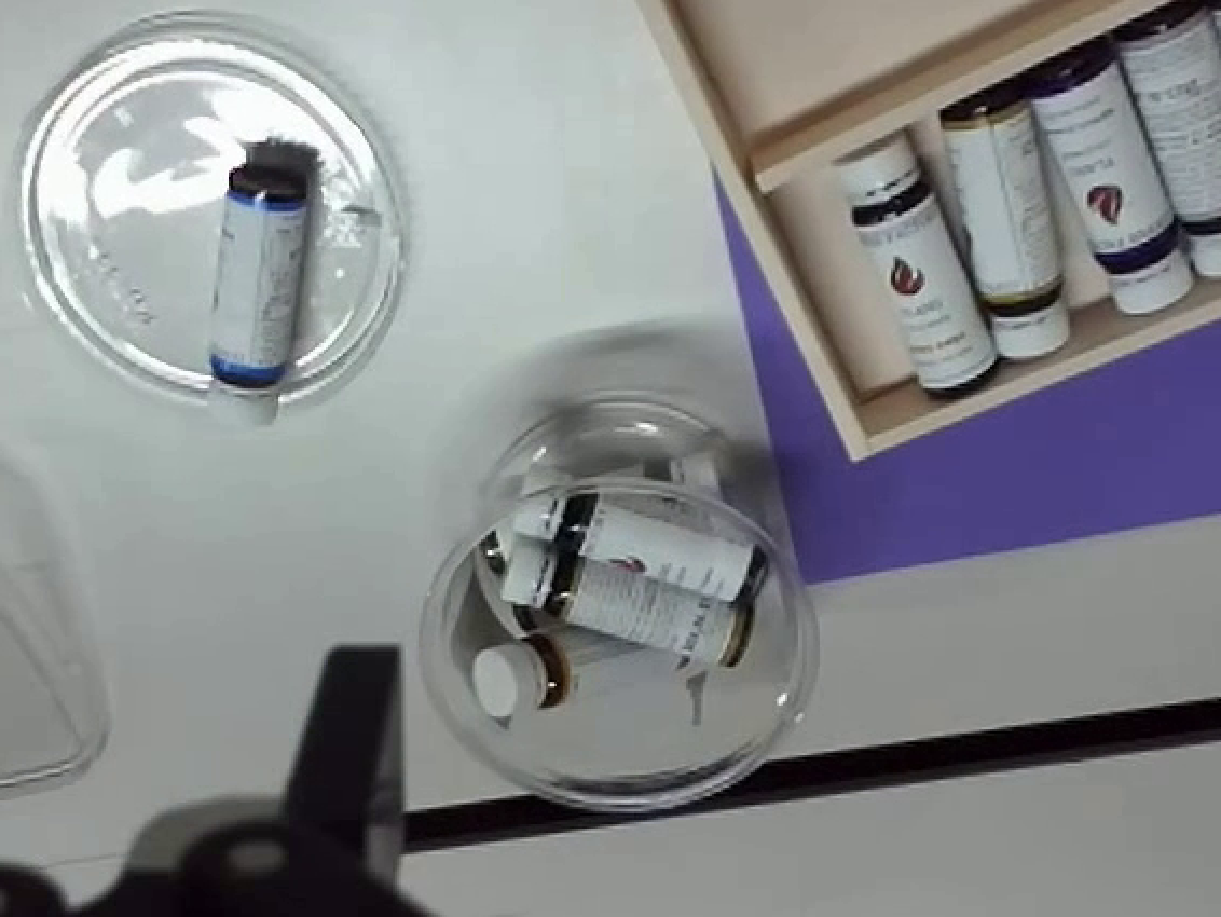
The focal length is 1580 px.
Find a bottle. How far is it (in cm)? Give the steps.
Position in the image: (889, 195)
Edge pixels: (867, 147), (967, 388)
Span in pixels = √((967 - 867)² + (388 - 147)²) = 261 px
Real span ≈ 8.0 cm
Depth = focal length · real span / span in pixels = 1580 · 8.0 / 261 = 48.4 cm
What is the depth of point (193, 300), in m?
0.501
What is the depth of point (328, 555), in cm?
54.6
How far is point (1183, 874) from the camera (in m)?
0.592
